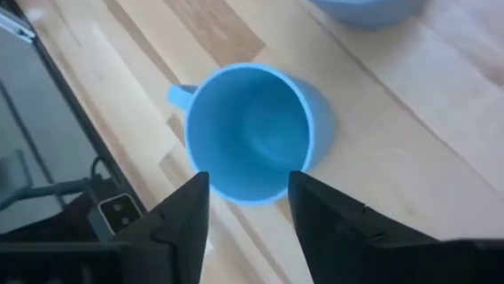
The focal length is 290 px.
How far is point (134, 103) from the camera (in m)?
0.343
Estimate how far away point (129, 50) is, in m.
0.341
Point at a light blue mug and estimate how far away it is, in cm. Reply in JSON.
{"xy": [260, 126], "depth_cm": 26.2}
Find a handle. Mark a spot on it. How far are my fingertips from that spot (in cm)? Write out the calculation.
Where the fingertips would meet: at (249, 181), depth ≈ 10.9 cm
Handle: at (180, 93), depth ≈ 21.0 cm
Ahead = object depth - fingertip depth = 21.0 - 10.9 = 10.1 cm
Right of the fingertips ≈ -4.1 cm
Down from the fingertips ≈ -4.7 cm
Straight-line distance = √(ahead² + right² + down²) = √(10.1² + (-4.1)² + (-4.7)²) = 11.9 cm
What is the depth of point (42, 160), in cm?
198.2
